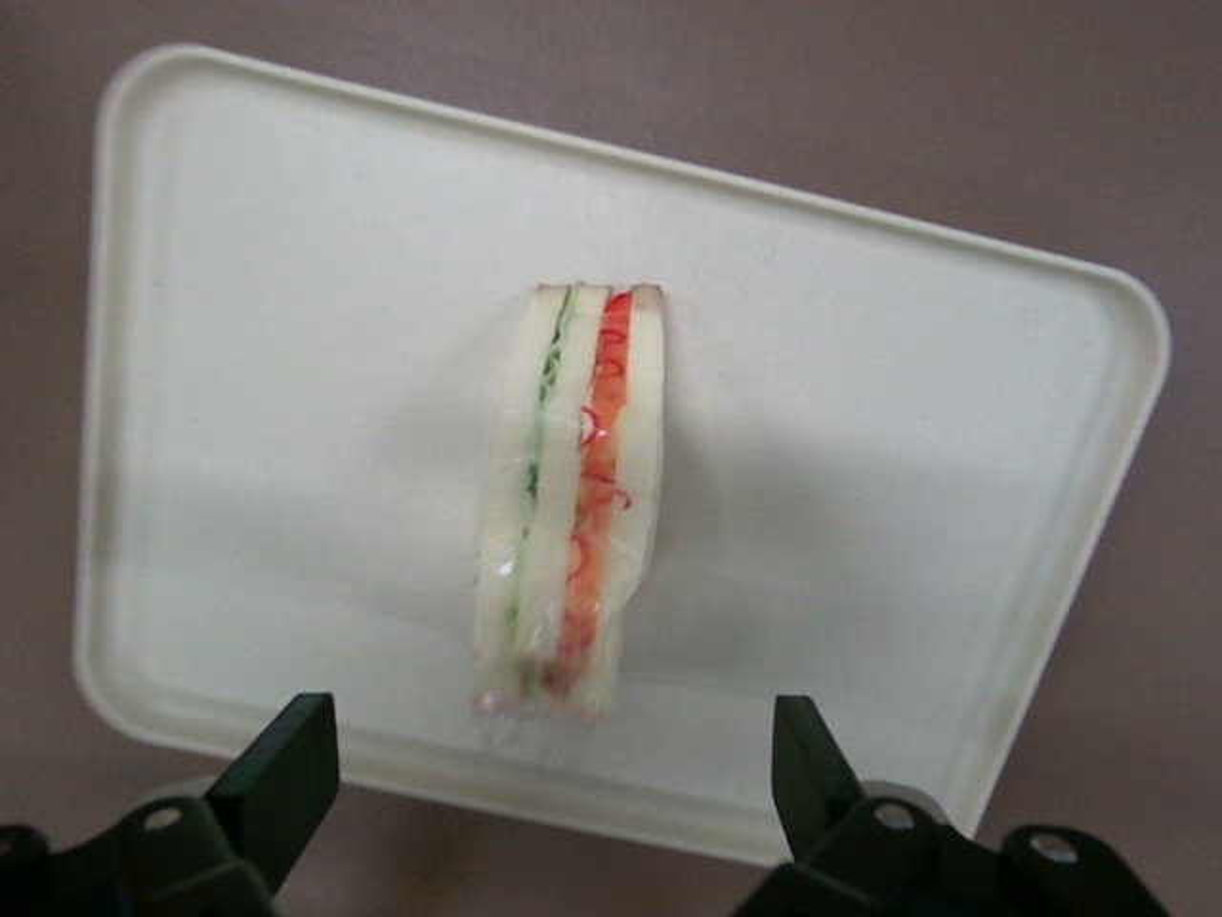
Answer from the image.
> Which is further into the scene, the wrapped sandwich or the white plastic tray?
Of the wrapped sandwich and the white plastic tray, the one sitting further away is the white plastic tray.
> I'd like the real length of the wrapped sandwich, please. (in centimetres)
The longest side of the wrapped sandwich is approximately 14.1 cm.
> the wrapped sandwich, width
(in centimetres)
The wrapped sandwich is approximately 4.9 cm in width.
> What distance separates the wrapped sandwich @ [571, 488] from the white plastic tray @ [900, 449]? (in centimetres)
distance from the wrapped sandwich @ [571, 488] to the white plastic tray @ [900, 449] is roughly 13.9 cm
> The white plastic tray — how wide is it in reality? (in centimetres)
For the white plastic tray, the width is 27.2 cm.
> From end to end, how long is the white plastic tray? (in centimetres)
The actual length of the white plastic tray is close to 38.8 cm.
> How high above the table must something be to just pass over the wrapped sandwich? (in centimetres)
Measured up from the table, the highest point of the wrapped sandwich is at 8.3 cm.
